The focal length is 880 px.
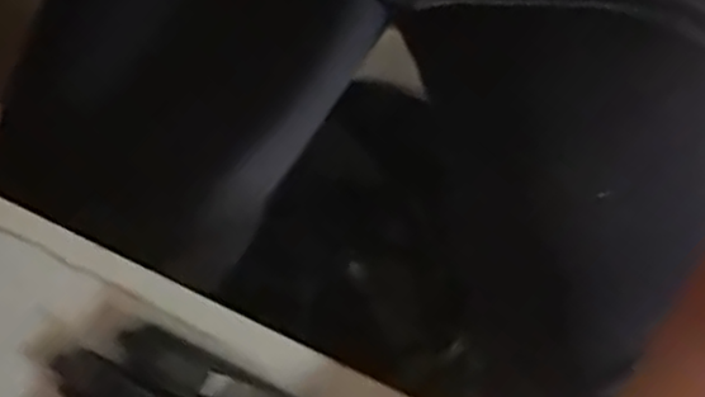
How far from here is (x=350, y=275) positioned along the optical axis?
61.7 cm

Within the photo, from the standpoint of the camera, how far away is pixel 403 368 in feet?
2.050

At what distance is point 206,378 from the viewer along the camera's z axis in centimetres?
29.2

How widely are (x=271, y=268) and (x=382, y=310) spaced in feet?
0.271

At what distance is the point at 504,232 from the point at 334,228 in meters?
0.149

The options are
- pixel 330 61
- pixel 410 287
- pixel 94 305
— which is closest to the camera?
pixel 94 305

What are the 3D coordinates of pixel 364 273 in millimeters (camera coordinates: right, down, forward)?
(7, 52, 616)

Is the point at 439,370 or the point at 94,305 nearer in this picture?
the point at 94,305

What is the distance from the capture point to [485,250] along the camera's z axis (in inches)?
19.69

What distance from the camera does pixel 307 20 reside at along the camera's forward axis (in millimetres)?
485

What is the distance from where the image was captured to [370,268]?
2.015 feet

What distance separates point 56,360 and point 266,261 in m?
0.313

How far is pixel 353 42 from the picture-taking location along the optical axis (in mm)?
496

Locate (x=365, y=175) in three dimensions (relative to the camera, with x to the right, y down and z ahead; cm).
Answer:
(0.8, -1.5, 60.8)

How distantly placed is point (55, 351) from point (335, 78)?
248 mm

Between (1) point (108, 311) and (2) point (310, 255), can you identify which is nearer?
(1) point (108, 311)

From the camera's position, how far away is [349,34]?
49.3cm

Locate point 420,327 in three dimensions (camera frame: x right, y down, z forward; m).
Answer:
(0.046, 0.089, 0.617)

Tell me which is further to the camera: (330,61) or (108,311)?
(330,61)

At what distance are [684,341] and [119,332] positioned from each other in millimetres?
186

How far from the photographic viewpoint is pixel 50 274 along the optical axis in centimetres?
30.6

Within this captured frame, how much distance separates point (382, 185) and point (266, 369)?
0.311 m

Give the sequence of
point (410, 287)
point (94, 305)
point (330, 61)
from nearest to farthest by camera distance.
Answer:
point (94, 305) < point (330, 61) < point (410, 287)
